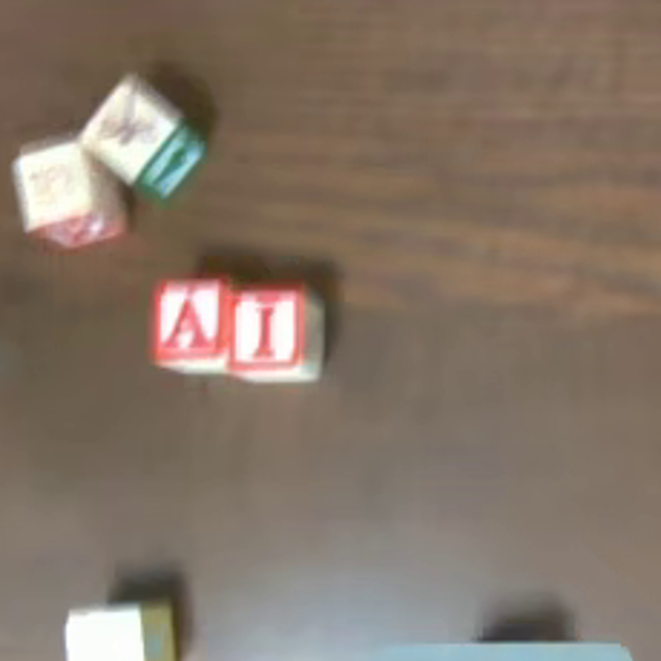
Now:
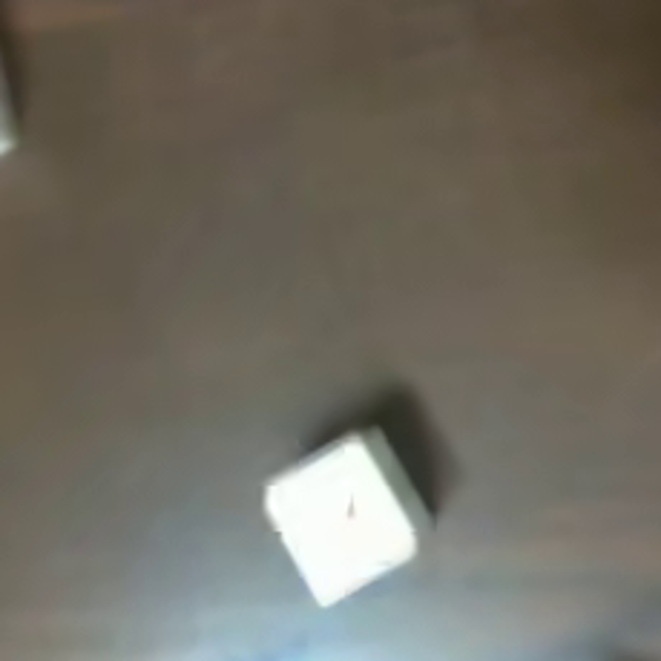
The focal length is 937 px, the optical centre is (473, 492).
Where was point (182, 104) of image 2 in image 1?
[438, 375]
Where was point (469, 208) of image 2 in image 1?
[616, 485]
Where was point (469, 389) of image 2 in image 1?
[591, 604]
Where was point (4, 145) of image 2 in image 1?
[313, 375]
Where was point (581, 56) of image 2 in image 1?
out of view
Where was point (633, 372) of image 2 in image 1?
out of view
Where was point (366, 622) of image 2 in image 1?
out of view
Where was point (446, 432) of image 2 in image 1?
[569, 629]
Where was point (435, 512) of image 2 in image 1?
out of view
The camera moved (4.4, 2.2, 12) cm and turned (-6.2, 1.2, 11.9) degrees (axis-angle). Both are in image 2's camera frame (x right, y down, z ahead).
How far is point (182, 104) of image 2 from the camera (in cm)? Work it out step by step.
Match in image 1: (438, 375)
Lens distortion: small
With the camera's turn undone = (438, 375) rotated by (6.2, -1.2, -11.9) degrees = (383, 283)
Parallax in x = 383 − 182 = 201 px
Pixels from centre = 383 − 473 = -90 px
Depth = (focal length × move right − pixels from centre × move ahead) / parallax = (937 × 4.4 − (-90) × 12) / 201 = (4122.8 − (-1080)) / 201 = 5202.8 / 201 = 25.9 cm
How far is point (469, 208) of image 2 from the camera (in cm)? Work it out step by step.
Match in image 1: (616, 485)
Lens distortion: small
With the camera's turn undone = (616, 485) rotated by (6.2, -1.2, -11.9) degrees = (582, 356)
Parallax in y = 356 − 208 = 148 px
Pixels from centre = 356 − 492 = -136 px
Depth = (focal length × move down − pixels from centre × move ahead) / parallax = (937 × 2.2 − (-136) × 12) / 148 = (2061.4 − (-1632)) / 148 = 3693.4 / 148 = 25.0 cm
